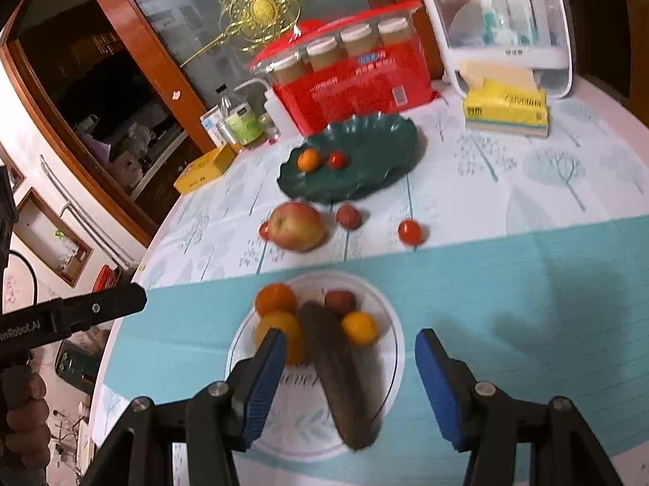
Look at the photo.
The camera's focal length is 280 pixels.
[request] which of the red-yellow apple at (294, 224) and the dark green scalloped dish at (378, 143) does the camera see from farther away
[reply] the dark green scalloped dish
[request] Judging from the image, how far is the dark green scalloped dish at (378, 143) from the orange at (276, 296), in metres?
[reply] 0.310 m
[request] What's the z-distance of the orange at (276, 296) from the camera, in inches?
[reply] 11.2 in
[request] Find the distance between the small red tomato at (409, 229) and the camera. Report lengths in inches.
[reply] 11.1 in
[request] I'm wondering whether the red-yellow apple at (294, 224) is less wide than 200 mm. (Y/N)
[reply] Y
